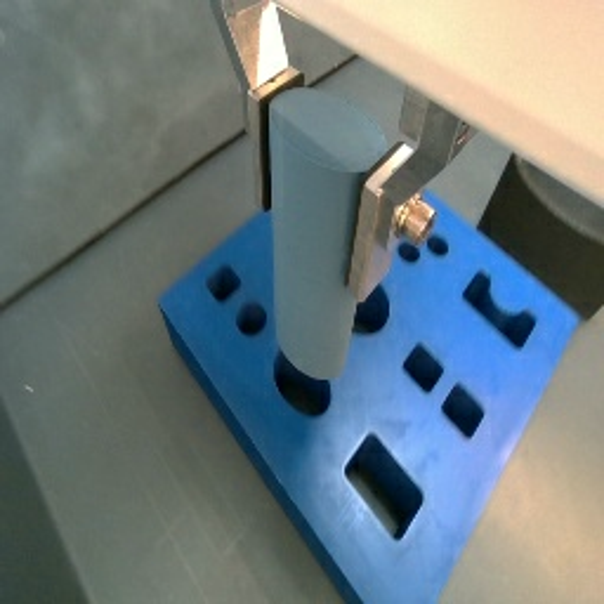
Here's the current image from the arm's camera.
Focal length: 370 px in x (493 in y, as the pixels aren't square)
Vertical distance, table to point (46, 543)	0.015 m.
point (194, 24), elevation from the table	0.079 m.
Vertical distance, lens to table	0.275 m.
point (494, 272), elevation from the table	0.049 m.
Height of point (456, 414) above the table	0.027 m.
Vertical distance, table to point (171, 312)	0.049 m.
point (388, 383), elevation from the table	0.049 m.
